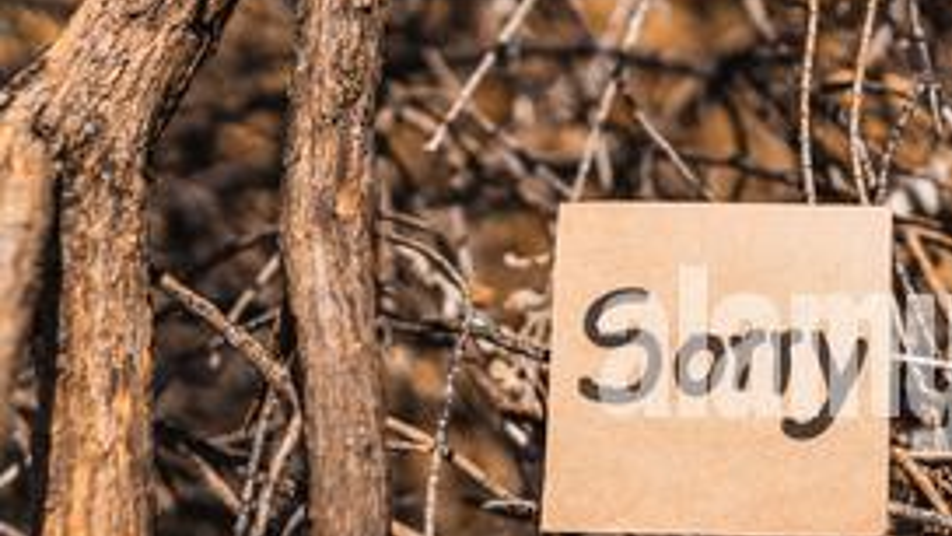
[request] What's the distance to the brown cardboard square from the camera position (millimetres)?
[reply] around 753 millimetres
